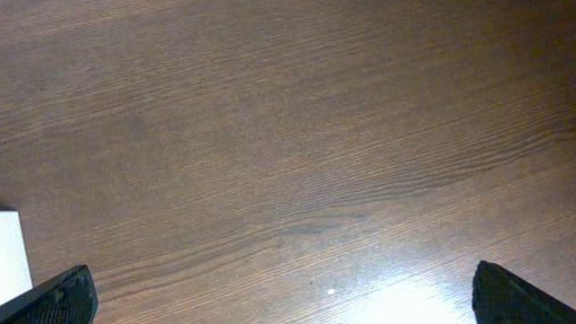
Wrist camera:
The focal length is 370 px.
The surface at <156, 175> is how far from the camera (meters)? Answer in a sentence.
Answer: From the viewpoint of this photo, the surface at <156, 175> is 0.355 m away.
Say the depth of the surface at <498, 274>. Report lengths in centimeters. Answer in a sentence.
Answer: Relative to the camera, the surface at <498, 274> sits at a depth of 8.4 cm.
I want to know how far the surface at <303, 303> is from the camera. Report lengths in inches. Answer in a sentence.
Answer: The surface at <303, 303> lies at roughly 14.4 in from the camera.
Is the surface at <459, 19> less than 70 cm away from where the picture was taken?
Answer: Yes
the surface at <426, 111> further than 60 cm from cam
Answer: No
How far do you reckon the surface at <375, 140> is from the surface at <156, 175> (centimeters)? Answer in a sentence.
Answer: The real-world distance between the surface at <375, 140> and the surface at <156, 175> is approximately 23.2 cm.
